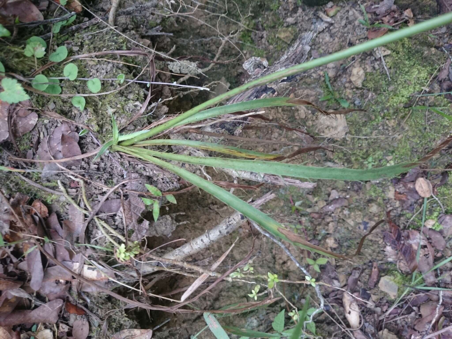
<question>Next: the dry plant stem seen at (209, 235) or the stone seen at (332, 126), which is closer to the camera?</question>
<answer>the dry plant stem</answer>
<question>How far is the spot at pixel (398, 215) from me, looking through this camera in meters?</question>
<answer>0.355 m</answer>
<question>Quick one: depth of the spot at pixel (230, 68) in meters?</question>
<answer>0.363 m</answer>
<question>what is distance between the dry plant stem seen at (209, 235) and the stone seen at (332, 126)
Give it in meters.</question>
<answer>0.178 m</answer>
